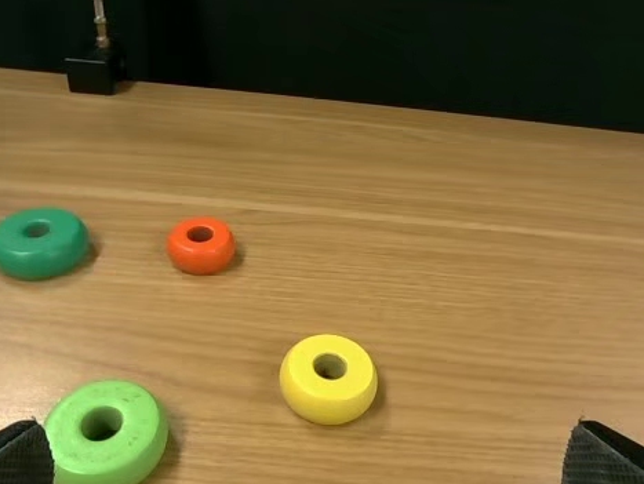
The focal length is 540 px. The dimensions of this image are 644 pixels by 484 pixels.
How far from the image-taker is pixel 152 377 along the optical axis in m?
0.27

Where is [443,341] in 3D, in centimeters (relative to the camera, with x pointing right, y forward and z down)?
(7.2, 31.8, 5.9)

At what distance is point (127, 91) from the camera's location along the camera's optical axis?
56.5cm

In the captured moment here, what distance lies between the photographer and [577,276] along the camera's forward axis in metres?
0.39

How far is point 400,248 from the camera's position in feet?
1.28

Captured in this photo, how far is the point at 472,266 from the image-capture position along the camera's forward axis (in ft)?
1.25

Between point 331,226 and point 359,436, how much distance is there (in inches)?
7.05

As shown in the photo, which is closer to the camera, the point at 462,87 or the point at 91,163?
the point at 91,163

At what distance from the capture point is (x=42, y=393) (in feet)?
0.84

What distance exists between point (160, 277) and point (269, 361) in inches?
3.78

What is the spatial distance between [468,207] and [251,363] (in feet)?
0.80

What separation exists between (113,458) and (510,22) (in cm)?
63.2

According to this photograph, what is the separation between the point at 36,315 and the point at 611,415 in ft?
1.06

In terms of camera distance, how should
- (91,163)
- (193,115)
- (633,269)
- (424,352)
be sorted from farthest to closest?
(193,115), (91,163), (633,269), (424,352)

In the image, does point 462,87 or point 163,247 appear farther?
point 462,87

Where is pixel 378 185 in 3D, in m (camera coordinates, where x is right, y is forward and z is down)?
(0.048, 0.460, -0.048)

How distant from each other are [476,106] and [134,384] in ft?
1.89

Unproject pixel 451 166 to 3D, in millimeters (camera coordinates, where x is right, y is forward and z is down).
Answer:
(120, 503, -70)

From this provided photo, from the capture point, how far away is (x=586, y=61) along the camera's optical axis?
66.0cm

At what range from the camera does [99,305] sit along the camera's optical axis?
310mm

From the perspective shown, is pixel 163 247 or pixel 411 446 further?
pixel 163 247

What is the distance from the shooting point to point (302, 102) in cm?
58.9

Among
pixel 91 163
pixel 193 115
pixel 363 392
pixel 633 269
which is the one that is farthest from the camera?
pixel 193 115
